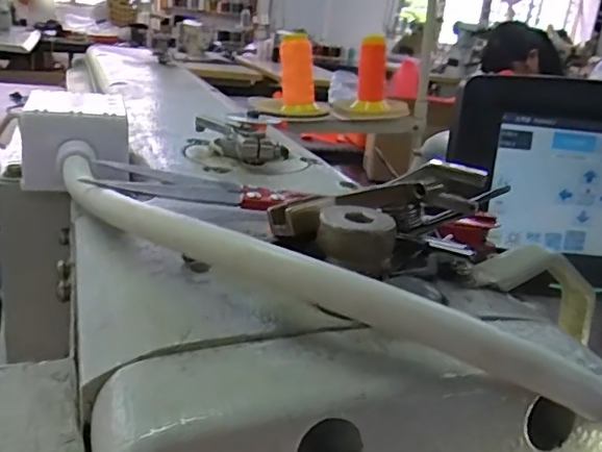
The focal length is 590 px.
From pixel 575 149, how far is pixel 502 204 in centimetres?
5.6

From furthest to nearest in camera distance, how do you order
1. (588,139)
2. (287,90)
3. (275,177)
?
1. (287,90)
2. (588,139)
3. (275,177)

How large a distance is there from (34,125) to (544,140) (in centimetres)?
29.5

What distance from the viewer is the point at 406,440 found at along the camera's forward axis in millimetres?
108

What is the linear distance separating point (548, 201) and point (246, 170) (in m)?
0.231

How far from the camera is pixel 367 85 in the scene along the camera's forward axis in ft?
3.103

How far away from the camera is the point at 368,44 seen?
0.915 metres

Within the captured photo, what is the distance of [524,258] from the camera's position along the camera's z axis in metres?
0.162

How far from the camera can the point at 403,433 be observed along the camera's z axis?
108mm

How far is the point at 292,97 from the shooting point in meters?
0.886

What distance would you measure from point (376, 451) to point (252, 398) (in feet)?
0.081

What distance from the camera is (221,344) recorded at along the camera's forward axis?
114 millimetres

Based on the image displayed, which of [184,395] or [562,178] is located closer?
[184,395]

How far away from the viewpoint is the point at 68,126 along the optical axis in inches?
8.27

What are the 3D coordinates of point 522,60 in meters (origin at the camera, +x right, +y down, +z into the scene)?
(0.784, -0.585, 2.096)

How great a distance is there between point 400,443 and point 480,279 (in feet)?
0.206

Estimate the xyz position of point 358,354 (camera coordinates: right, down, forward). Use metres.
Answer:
(0.011, 0.025, 0.115)

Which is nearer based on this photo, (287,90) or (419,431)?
(419,431)

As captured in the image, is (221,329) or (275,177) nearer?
(221,329)

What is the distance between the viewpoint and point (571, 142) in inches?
14.60

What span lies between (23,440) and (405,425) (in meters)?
0.069

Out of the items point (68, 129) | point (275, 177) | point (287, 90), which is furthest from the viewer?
point (287, 90)

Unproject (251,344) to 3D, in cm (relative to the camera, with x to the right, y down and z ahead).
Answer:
(-1.0, 2.3, 11.5)
